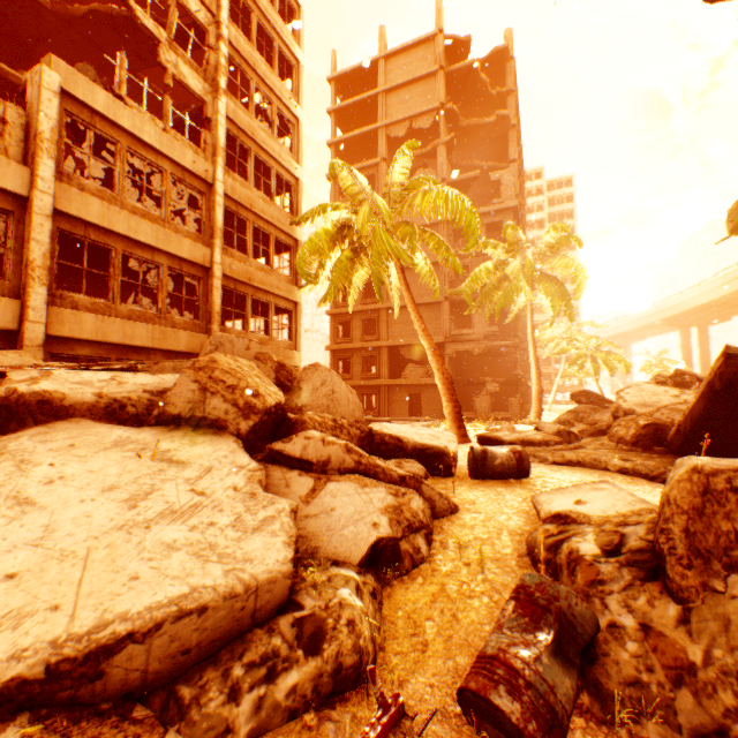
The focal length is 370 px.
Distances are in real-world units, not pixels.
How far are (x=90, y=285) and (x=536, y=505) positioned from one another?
60.0 feet

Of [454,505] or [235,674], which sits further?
[454,505]

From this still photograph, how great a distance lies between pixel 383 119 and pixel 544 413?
35.5 meters

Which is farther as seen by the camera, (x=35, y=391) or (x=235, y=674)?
(x=35, y=391)

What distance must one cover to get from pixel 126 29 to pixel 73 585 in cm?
1910

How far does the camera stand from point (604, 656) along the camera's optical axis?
238 centimetres

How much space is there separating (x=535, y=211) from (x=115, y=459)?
259 feet

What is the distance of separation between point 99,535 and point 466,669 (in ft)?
9.47

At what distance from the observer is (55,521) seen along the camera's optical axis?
9.48 ft

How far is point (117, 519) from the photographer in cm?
298

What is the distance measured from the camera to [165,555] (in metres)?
2.63

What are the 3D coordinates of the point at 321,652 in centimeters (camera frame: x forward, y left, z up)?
(235, 30, -180)

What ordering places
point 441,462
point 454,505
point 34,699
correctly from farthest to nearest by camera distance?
point 441,462 → point 454,505 → point 34,699

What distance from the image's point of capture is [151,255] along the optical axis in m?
10.9

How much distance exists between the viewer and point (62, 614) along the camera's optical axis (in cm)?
211

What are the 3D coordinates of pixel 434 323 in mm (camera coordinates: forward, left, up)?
(28359, -5007, 3501)

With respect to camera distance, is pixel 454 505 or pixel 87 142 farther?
pixel 87 142

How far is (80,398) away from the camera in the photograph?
512cm

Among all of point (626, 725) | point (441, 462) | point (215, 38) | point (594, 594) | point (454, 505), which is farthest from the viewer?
point (215, 38)

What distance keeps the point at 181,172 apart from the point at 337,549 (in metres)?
13.0

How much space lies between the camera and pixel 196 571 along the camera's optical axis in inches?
98.7

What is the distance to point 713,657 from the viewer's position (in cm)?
203

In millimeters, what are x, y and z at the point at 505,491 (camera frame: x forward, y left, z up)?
(5180, -1918, -1724)
